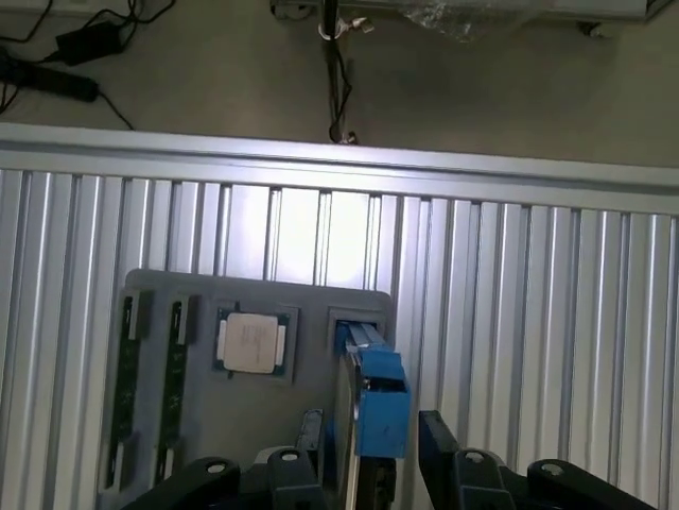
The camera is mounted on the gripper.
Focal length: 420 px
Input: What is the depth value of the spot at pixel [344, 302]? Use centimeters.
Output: 31.8
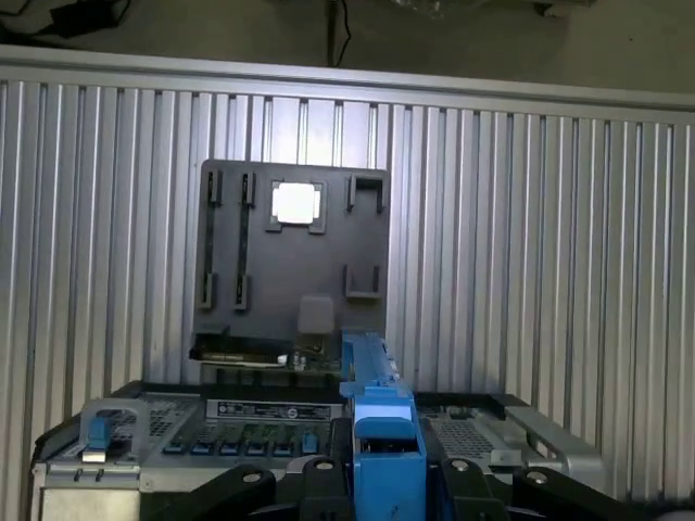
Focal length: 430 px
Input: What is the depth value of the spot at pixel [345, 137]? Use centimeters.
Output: 48.0
